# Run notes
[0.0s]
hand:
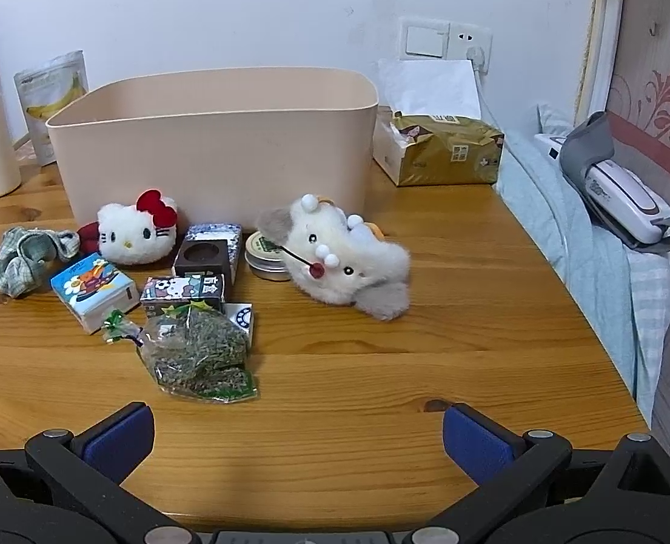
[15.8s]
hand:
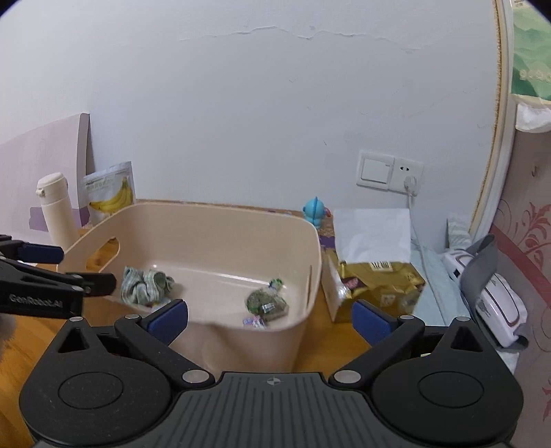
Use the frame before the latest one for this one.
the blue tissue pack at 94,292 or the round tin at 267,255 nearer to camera The blue tissue pack
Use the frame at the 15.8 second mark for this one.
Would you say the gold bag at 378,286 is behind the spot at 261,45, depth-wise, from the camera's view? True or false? False
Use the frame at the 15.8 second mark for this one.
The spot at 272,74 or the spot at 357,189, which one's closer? The spot at 272,74
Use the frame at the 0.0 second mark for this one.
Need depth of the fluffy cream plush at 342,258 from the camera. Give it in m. 0.297 metres
